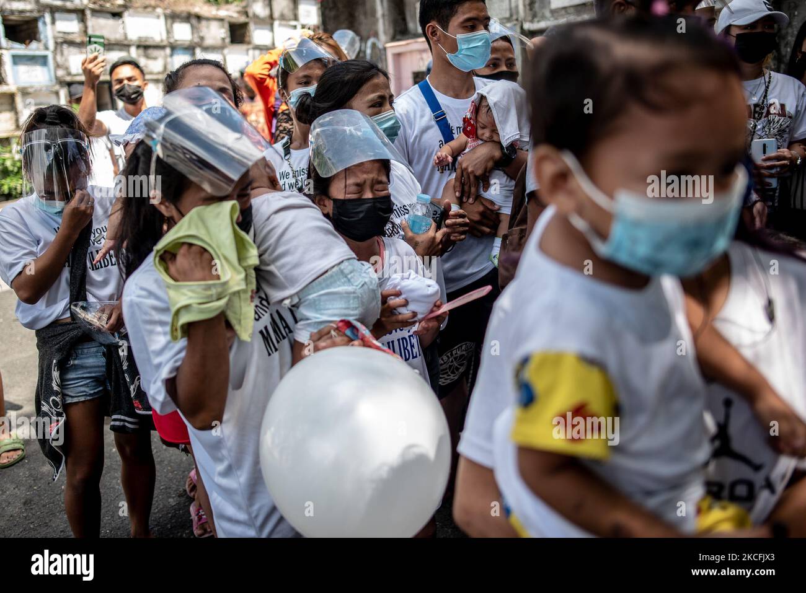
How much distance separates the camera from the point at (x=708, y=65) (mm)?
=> 1066
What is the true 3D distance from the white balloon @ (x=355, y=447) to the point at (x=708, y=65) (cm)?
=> 68.2
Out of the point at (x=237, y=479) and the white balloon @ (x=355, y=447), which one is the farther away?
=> point at (x=237, y=479)
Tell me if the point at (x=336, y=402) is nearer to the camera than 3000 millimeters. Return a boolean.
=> True
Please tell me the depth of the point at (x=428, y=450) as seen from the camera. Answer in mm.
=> 1442
